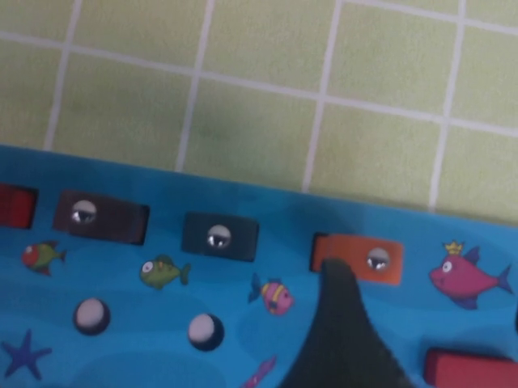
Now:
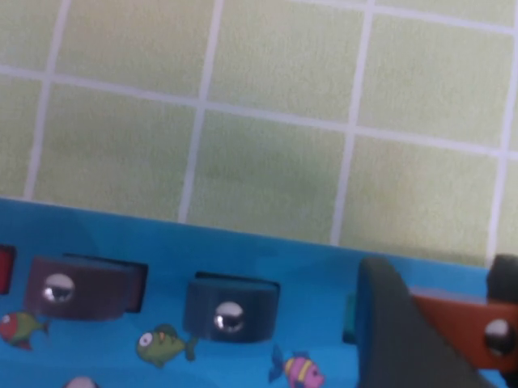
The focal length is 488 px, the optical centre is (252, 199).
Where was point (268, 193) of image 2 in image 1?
[251, 150]
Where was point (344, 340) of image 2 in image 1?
[310, 269]
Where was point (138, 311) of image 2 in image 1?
[142, 244]
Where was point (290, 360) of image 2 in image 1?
[266, 285]
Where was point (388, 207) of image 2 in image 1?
[350, 163]
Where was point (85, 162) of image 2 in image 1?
[97, 120]
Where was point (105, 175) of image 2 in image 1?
[114, 131]
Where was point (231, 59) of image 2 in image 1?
[222, 36]
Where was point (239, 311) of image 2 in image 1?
[227, 232]
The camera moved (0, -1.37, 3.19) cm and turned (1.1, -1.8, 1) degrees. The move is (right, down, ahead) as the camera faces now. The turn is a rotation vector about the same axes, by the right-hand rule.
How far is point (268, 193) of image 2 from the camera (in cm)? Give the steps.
Same point in image 1: (251, 150)
Lens distortion: small
Corrected for the turn = (251, 150) rotated by (-1.1, 1.8, -1) degrees = (266, 159)
Shift in y = 159 - 193 = -34 px
Pixels from centre = 159 - 199 = -40 px
Depth = (focal length * move down - pixels from centre * move ahead) / shift = (488 * (-1.37) - (-40) * 3.19) / (-34) = (-668.56 - (-127.6)) / (-34) = -540.96 / (-34) = 15.9 cm
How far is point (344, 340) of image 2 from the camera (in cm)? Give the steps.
Same point in image 1: (310, 269)
Lens distortion: small
Corrected for the turn = (310, 269) rotated by (-1.1, 1.8, -1) degrees = (327, 278)
Shift in y = 278 - 340 = -62 px
Pixels from centre = 278 - 199 = 79 px
Depth = (focal length * move down - pixels from centre * move ahead) / shift = (488 * (-1.37) - 79 * 3.19) / (-62) = (-668.56 - 252.01) / (-62) = -920.57 / (-62) = 14.8 cm
